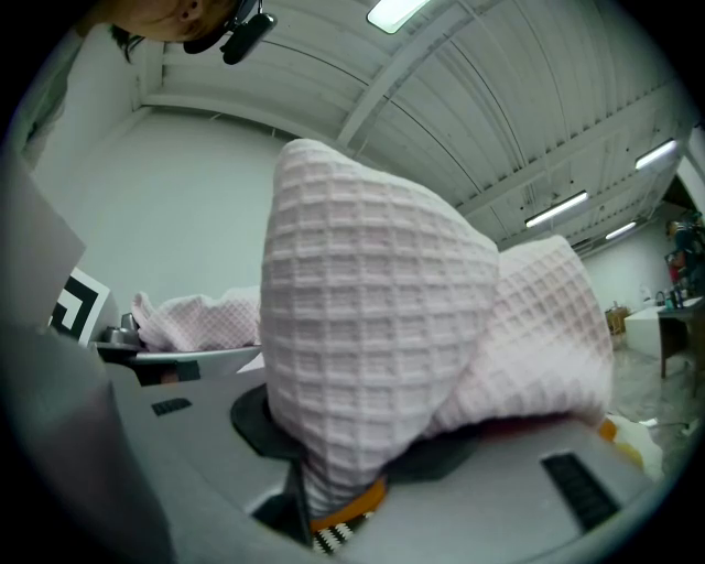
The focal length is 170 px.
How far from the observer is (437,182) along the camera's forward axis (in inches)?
71.51

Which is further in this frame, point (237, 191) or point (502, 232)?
point (502, 232)

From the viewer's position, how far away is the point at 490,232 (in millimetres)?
2773

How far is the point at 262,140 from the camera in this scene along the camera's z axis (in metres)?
1.048

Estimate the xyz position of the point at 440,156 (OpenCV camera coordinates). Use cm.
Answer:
(95.0, -136.5, 148.5)

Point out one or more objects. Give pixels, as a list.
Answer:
- pink cloth (379, 331)

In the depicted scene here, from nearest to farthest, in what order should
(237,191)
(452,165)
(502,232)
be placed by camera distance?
(237,191), (452,165), (502,232)

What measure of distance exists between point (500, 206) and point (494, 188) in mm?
616

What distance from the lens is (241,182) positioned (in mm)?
885

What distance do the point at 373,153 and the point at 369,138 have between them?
0.529 feet

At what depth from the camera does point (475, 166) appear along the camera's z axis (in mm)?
1520

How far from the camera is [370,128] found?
125.0cm

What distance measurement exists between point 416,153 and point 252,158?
158.5cm

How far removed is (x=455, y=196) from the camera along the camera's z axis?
201.5cm

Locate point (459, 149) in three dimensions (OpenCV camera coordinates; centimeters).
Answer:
(114.4, -141.8, 135.3)

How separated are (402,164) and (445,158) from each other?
1.648 feet

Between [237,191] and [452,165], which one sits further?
[452,165]

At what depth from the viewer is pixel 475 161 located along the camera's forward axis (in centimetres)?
145.1
